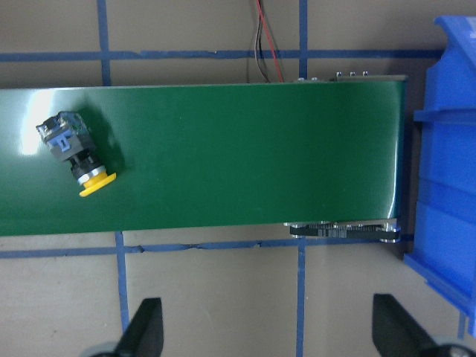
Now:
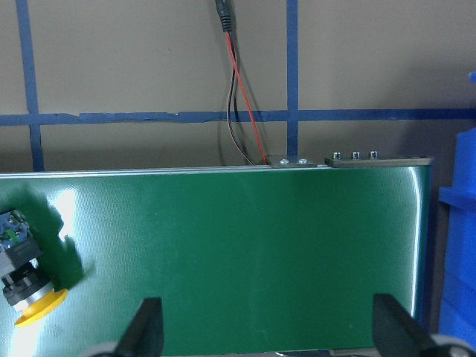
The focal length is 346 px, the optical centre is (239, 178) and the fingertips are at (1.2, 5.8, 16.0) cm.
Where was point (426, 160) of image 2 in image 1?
[403, 76]
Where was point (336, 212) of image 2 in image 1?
[336, 116]
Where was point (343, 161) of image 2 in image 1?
[344, 77]
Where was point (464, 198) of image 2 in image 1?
[432, 113]
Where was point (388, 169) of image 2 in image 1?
[376, 83]
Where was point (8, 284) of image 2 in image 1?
[75, 163]
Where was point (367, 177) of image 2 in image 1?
[359, 89]
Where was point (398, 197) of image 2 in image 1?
[382, 105]
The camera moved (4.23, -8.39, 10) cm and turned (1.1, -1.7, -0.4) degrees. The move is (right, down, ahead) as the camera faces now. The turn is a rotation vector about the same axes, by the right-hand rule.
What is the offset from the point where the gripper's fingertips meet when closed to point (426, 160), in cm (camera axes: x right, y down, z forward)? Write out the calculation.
In image 1: (403, 76)
Lens distortion: small
Corrected for the turn = (403, 76) rotated by (-1.1, 1.7, 0.4) degrees = (416, 83)
Disparity in y = 83 − 160 = -77 px
Pixels from centre = 83 − 178 = -95 px
Depth = (focal length × move down − pixels from centre × move ahead) / disparity = (346 × (-8.39) − (-95) × 10) / (-77) = (-2902.94 − (-950)) / (-77) = -1952.94 / (-77) = 25.4 cm
Right of the camera = (x − centre x) × depth / focal length = (426 − 239) × 25.4 / 346 = 13.7 cm
Down from the camera = (y − centre y) × depth / focal length = (160 − 178) × 25.4 / 346 = -1.3 cm
From the fingertips = (right, down, depth) − fingertips = (13.7, -1.3, 25.4) − (1.2, 5.8, 16.0) = (12.5, -7.1, 9.4) cm
Between the fingers? no
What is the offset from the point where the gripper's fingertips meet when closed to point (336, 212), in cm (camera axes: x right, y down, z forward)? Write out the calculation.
In image 1: (336, 116)
Lens distortion: small
Corrected for the turn = (336, 116) rotated by (-1.1, 1.7, 0.4) degrees = (347, 123)
Disparity in y = 123 − 212 = -89 px
Pixels from centre = 123 − 178 = -55 px
Depth = (focal length × move down − pixels from centre × move ahead) / disparity = (346 × (-8.39) − (-55) × 10) / (-89) = (-2902.94 − (-550)) / (-89) = -2352.94 / (-89) = 26.4 cm
Right of the camera = (x − centre x) × depth / focal length = (336 − 239) × 26.4 / 346 = 7.4 cm
Down from the camera = (y − centre y) × depth / focal length = (212 − 178) × 26.4 / 346 = 2.6 cm
From the fingertips = (right, down, depth) − fingertips = (7.4, 2.6, 26.4) − (1.2, 5.8, 16.0) = (6.2, -3.2, 10.4) cm
Between the fingers? no
